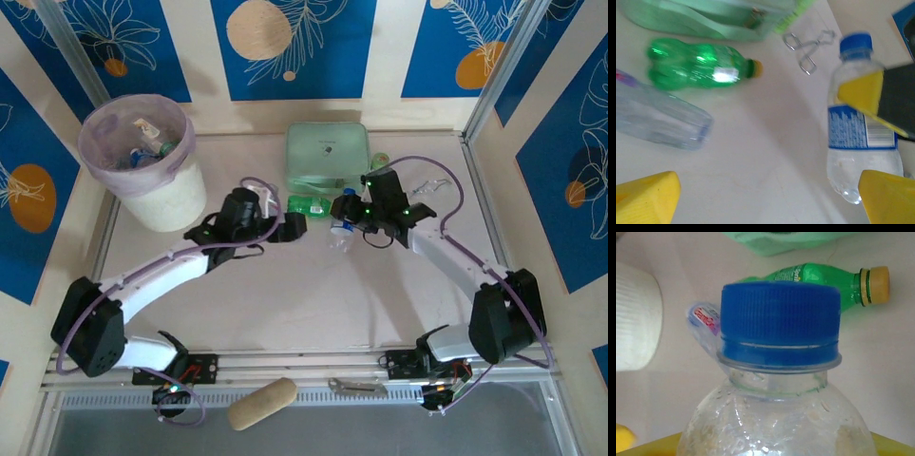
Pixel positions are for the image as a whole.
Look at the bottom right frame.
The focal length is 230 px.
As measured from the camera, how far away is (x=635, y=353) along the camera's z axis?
0.450 metres

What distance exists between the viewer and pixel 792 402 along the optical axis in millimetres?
72

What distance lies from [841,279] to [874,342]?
67 millimetres

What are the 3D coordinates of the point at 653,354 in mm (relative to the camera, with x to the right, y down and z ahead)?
(-231, 21, 480)

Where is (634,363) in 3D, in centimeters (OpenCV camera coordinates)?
(-26.5, 4.0, 47.0)

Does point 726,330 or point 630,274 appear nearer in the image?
point 726,330

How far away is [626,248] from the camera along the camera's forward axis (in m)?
0.621

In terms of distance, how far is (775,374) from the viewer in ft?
0.233

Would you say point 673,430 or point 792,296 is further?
point 673,430

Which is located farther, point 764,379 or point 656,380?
point 656,380

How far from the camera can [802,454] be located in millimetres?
64

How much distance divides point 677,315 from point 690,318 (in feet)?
0.451

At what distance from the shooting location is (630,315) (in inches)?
16.48

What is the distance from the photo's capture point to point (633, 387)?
1.750 ft

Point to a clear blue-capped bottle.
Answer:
(780, 420)

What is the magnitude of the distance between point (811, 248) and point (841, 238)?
36mm

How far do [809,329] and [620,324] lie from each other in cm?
43.1

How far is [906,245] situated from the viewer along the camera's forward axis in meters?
0.203
